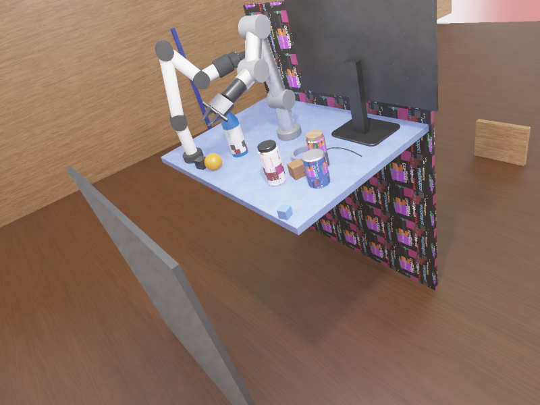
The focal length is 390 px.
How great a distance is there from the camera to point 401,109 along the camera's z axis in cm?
148.1

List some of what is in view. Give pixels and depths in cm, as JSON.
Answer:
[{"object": "block", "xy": [200, 163], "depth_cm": 157.2}, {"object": "jar", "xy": [271, 163], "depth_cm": 129.6}, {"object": "can", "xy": [316, 168], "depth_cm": 122.7}]

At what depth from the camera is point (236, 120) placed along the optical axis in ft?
5.02

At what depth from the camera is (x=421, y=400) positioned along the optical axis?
1533 mm

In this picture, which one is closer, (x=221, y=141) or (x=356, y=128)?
(x=356, y=128)

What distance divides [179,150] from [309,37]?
0.76 meters

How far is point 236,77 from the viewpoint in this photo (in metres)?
1.35

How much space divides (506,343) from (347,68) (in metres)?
1.29

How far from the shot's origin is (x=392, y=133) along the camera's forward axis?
143.0cm

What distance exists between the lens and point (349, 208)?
6.859ft

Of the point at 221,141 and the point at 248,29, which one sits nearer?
the point at 248,29

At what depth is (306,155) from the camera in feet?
4.08

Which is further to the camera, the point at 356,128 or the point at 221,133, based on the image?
the point at 221,133

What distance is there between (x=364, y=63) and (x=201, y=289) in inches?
62.83

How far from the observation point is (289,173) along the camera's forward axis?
137.4 cm

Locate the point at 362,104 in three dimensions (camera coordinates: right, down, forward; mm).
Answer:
(332, -349, 1405)

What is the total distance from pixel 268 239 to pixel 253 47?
4.704 feet

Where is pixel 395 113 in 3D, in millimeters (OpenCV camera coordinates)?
(481, -344, 1511)
